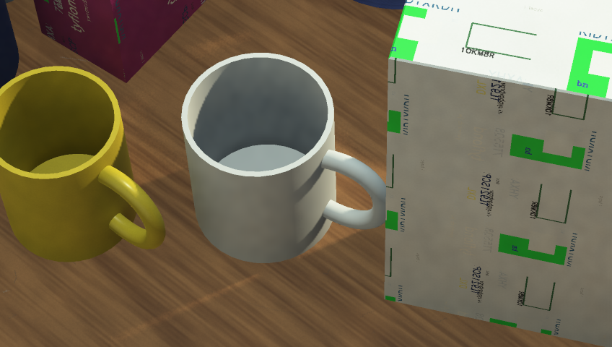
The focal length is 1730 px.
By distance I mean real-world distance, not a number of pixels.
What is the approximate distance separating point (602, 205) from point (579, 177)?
0.073 feet

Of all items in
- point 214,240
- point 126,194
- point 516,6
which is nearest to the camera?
point 516,6

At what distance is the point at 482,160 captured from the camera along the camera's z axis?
77.5 centimetres

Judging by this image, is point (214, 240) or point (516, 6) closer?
point (516, 6)

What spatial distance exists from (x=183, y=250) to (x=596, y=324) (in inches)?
8.70

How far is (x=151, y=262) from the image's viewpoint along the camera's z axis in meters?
0.92

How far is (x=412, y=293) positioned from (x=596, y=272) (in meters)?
0.10

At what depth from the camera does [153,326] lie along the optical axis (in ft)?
2.94

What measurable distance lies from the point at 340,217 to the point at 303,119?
0.191ft

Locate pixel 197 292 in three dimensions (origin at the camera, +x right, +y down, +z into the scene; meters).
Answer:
(-0.057, 0.062, 0.908)

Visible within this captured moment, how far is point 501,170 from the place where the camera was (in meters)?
0.78

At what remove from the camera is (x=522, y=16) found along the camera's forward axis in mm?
742

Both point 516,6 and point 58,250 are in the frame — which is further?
point 58,250

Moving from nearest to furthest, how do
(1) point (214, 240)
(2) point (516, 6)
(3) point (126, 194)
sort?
(2) point (516, 6)
(3) point (126, 194)
(1) point (214, 240)

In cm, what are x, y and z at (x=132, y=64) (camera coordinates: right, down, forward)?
(-9.8, -6.2, 98.0)

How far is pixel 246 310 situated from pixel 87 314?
8.3 centimetres

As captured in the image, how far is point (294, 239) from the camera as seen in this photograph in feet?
2.97

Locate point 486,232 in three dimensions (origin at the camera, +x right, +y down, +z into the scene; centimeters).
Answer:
(8.6, 2.8, 82.3)

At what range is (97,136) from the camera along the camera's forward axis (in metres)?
0.94

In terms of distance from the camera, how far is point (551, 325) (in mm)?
879

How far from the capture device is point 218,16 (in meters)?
1.01

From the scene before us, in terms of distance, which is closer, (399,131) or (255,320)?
(399,131)

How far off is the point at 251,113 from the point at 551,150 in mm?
222
